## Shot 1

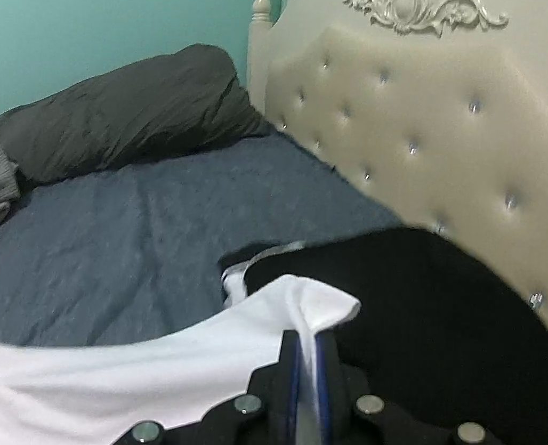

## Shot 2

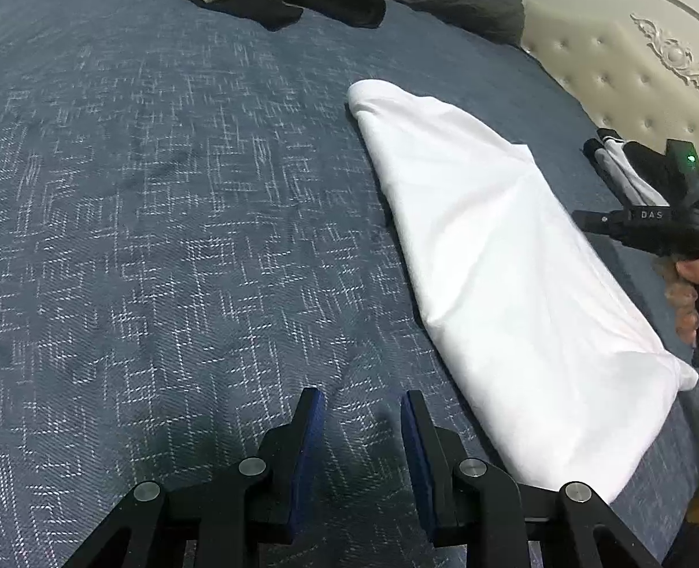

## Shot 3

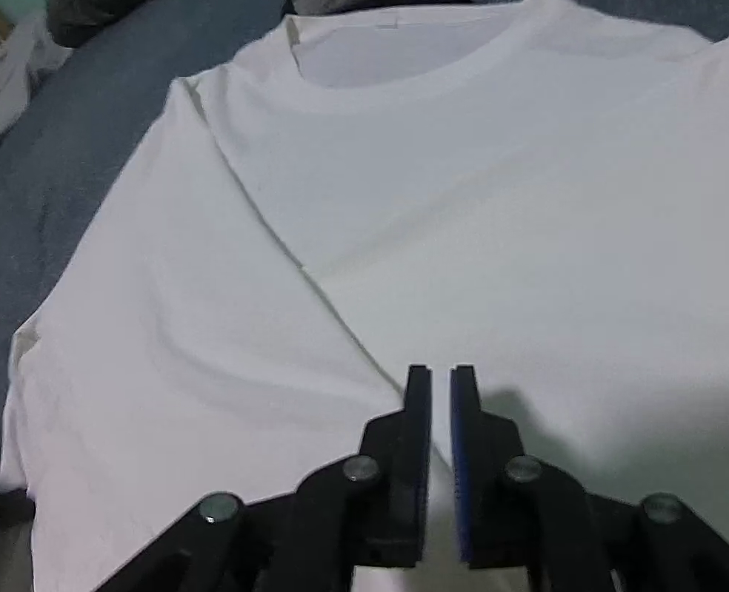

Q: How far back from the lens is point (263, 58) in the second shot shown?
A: 267 mm
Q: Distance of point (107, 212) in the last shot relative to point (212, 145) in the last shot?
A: 106 mm
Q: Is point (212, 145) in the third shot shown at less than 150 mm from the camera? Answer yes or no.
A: no
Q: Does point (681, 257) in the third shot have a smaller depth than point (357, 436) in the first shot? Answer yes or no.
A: no
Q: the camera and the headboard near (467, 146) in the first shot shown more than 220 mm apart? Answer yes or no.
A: yes
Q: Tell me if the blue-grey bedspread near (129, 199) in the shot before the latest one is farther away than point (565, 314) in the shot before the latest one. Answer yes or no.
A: no
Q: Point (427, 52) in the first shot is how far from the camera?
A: 418 mm
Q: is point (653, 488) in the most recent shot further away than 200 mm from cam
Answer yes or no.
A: no
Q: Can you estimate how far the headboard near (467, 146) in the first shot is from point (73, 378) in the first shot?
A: 497 mm
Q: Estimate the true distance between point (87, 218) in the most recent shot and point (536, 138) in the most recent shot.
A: 347 mm
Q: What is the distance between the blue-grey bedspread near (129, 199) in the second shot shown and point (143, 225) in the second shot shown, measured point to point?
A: 18 mm
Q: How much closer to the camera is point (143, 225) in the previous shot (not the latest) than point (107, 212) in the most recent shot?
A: 153 mm
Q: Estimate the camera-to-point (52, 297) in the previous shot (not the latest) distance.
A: 115 mm
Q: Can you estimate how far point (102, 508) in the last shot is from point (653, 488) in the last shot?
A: 241 mm
